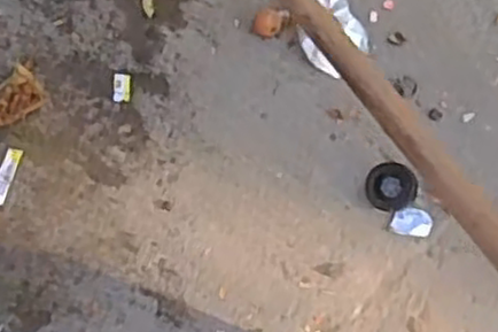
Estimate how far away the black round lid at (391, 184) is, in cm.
119.2
